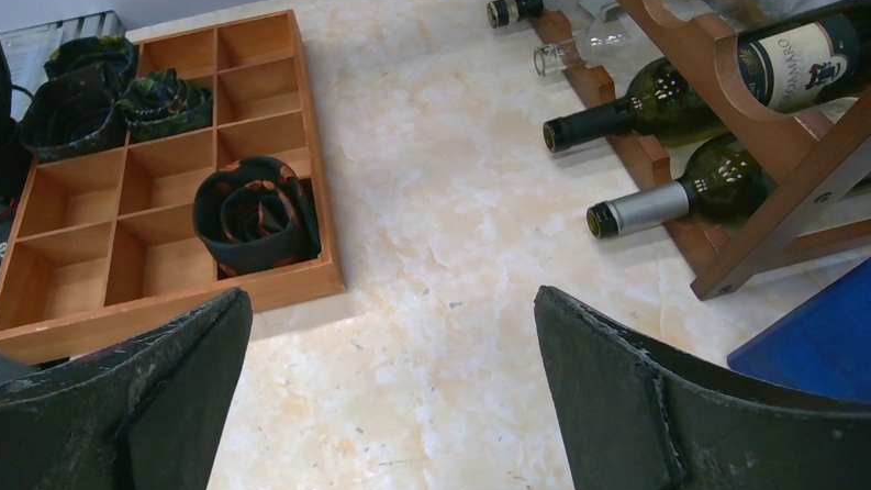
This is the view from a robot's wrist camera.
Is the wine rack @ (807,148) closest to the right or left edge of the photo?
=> right
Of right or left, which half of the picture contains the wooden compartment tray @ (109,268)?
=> left
